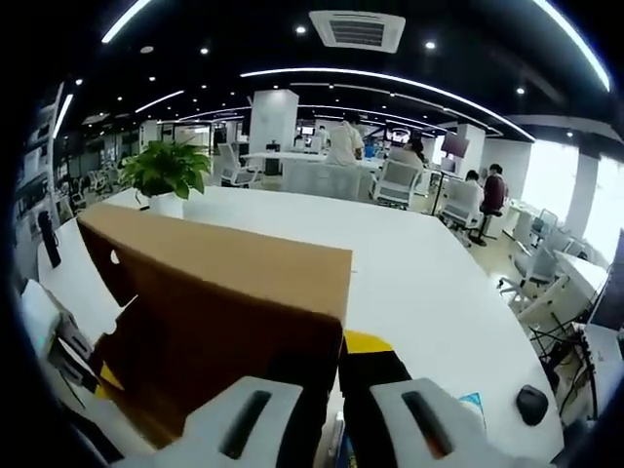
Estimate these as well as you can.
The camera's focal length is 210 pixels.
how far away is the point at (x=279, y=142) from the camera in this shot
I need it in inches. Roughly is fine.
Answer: 190
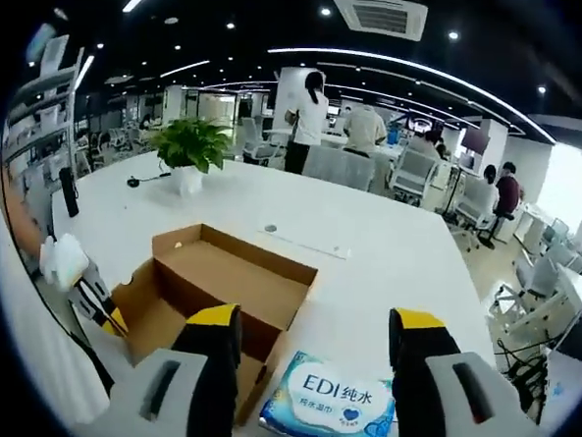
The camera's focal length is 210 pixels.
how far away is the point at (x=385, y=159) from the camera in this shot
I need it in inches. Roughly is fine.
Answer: 100
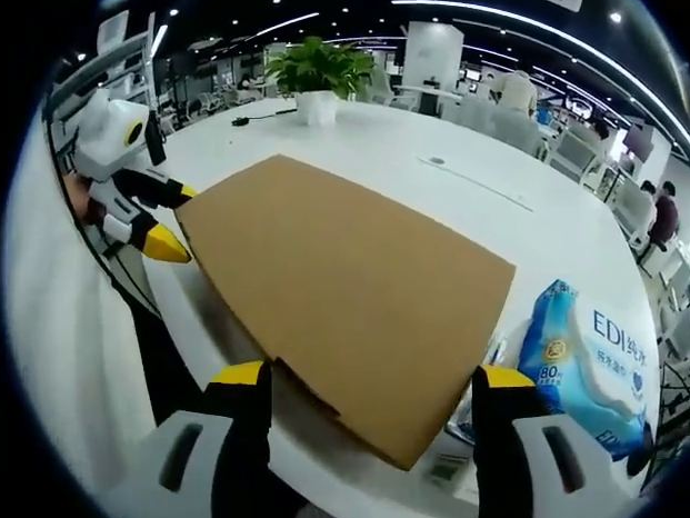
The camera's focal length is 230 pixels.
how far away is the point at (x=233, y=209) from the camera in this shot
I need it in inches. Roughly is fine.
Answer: 7
